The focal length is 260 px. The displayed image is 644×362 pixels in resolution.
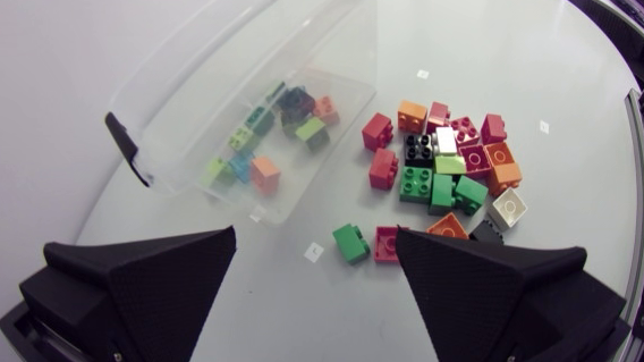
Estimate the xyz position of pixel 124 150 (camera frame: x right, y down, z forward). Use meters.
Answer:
(-0.132, -0.019, 0.134)

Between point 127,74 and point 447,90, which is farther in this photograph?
point 127,74

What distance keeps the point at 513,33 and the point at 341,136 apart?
1.342 feet

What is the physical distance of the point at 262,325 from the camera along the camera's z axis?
0.238 m

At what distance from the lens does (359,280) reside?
23.8 cm

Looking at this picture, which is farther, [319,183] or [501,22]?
[501,22]

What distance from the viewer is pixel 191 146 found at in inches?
4.79

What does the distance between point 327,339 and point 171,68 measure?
1.083ft

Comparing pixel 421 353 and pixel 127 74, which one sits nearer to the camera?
pixel 421 353

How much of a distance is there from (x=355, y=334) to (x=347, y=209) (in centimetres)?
13.1

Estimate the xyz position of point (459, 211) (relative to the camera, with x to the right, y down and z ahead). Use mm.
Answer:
(143, 33, 240)

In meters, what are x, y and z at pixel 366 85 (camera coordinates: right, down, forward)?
(0.056, -0.116, 0.297)

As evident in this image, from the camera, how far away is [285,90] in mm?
170

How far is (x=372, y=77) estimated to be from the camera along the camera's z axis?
11.87 inches

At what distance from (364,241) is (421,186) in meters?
0.078

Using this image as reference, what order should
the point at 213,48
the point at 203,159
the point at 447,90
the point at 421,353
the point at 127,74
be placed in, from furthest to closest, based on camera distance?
1. the point at 127,74
2. the point at 447,90
3. the point at 213,48
4. the point at 421,353
5. the point at 203,159

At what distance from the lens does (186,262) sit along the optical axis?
66 mm

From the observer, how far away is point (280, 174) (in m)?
0.226

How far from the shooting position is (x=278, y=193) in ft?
0.788

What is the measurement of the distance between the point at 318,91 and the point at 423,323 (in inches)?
9.23

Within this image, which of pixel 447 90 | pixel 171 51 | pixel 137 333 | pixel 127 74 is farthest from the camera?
pixel 127 74

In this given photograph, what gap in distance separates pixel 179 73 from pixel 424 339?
14.90 inches

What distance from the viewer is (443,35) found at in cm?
35.8
